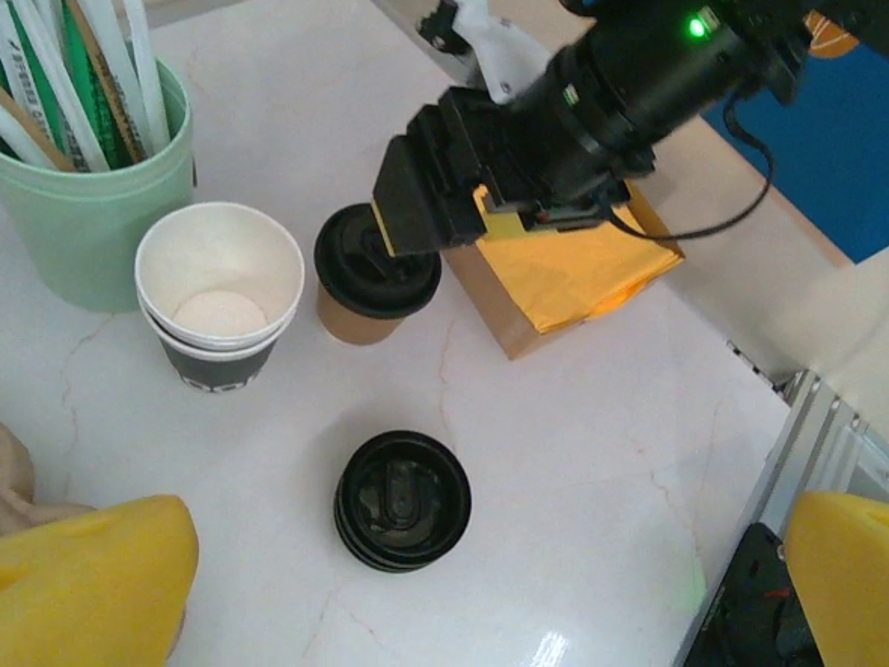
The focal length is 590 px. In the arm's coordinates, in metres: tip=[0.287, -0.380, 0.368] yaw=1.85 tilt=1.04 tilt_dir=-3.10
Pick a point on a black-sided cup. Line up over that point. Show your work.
Black-sided cup: pixel (222, 291)
Spot straight below the gripper: (282, 627)
Offset right in the image ≈ -0.076 m
Offset up in the image ≈ 0.195 m
Image right, in the arm's axes = (cos(yaw), sin(yaw)) = (cos(1.85), sin(1.85)) = (-0.276, 0.961)
Image up, in the arm's axes = (-sin(yaw), cos(yaw)) = (-0.961, -0.276)
Move = offset right × image right + offset up × image up = -0.076 × (-0.276, 0.961) + 0.195 × (-0.961, -0.276) = (-0.166, -0.127) m
Target = tip + move = (0.287, -0.380) + (-0.166, -0.127) = (0.121, -0.507) m
Distance to move = √((-0.166)² + (-0.127)²) = 0.209 m
Already lined up (within 0.02 m)? 0.209 ≥ 0.02, so no
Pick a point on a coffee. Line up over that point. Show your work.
Coffee: pixel (374, 268)
Spot straight below the gripper: (282, 627)
Offset right in the image ≈ 0.016 m
Offset up in the image ≈ 0.207 m
Image right, in the arm's axes = (cos(yaw), sin(yaw)) = (cos(1.85), sin(1.85)) = (-0.276, 0.961)
Image up, in the arm's axes = (-sin(yaw), cos(yaw)) = (-0.961, -0.276)
Move = offset right × image right + offset up × image up = 0.016 × (-0.276, 0.961) + 0.207 × (-0.961, -0.276) = (-0.203, -0.042) m
Target = tip + move = (0.287, -0.380) + (-0.203, -0.042) = (0.084, -0.422) m
Distance to move = √((-0.203)² + (-0.042)²) = 0.207 m
Already lined up (within 0.02 m)? 0.207 ≥ 0.02, so no
